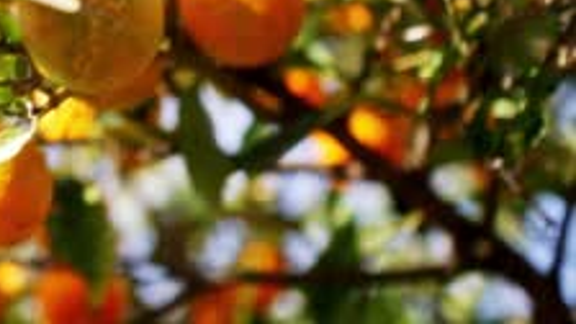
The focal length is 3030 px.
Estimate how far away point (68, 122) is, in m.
1.734
